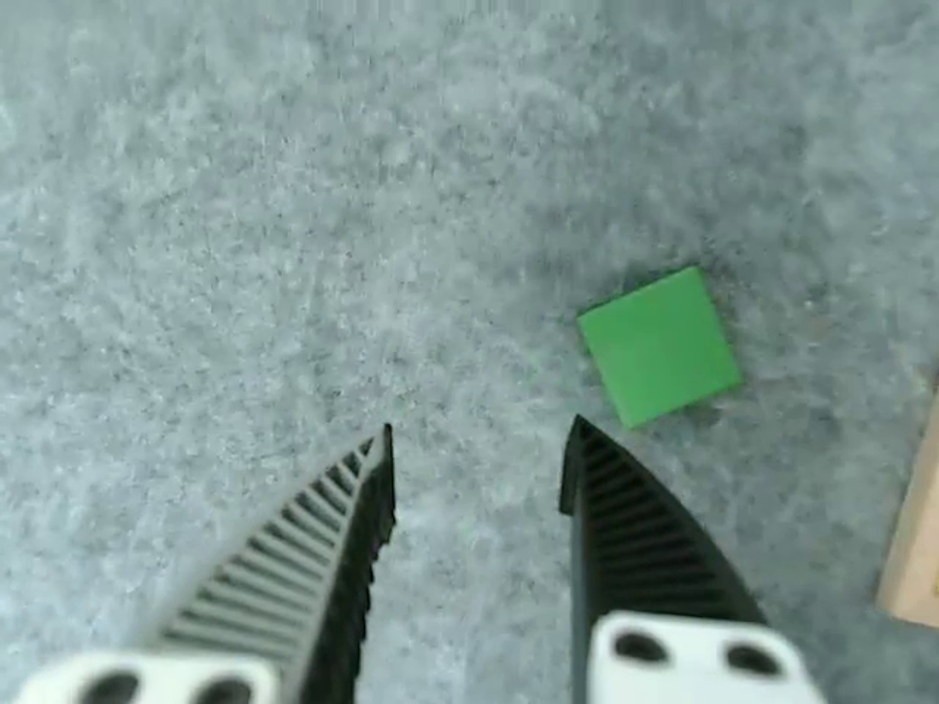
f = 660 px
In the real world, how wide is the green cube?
~3.6 cm.
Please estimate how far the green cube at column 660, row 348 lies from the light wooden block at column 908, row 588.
~10.0 cm.
